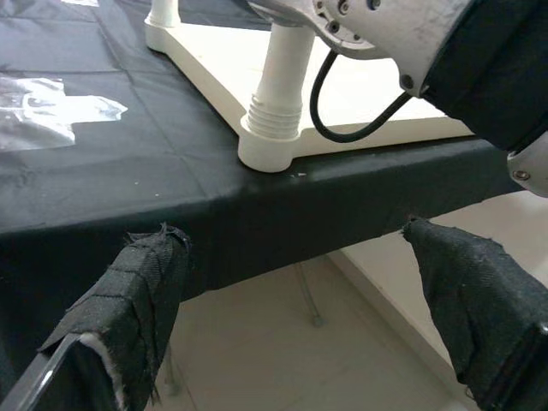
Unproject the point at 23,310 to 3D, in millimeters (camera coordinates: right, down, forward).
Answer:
(-156, 65, 212)

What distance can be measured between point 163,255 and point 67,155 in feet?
0.723

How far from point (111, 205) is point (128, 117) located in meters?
0.119

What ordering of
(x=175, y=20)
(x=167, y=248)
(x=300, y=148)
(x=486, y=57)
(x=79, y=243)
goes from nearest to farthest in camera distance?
(x=167, y=248)
(x=486, y=57)
(x=79, y=243)
(x=300, y=148)
(x=175, y=20)

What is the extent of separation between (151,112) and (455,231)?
1.022 feet

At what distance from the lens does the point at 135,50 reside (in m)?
0.452

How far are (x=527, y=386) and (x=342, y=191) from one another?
280 millimetres

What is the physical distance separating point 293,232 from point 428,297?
0.788 ft

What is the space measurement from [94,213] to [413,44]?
0.665 ft

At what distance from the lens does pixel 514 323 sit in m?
0.063

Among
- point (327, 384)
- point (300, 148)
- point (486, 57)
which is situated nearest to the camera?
point (486, 57)

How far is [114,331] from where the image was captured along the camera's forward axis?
0.062 meters

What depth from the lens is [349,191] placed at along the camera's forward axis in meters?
0.343

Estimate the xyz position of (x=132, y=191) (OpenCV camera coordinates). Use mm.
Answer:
(-103, -9, 245)

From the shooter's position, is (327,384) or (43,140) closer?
(43,140)

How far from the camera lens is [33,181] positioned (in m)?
0.227

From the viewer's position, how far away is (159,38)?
0.460 meters

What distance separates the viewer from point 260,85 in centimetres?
28.0

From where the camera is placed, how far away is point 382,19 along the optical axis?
13.4 centimetres

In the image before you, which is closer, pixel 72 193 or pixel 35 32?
pixel 72 193

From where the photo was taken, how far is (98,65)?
1.260ft

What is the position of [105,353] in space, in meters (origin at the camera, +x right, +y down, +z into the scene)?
(-0.030, 0.026, 0.061)
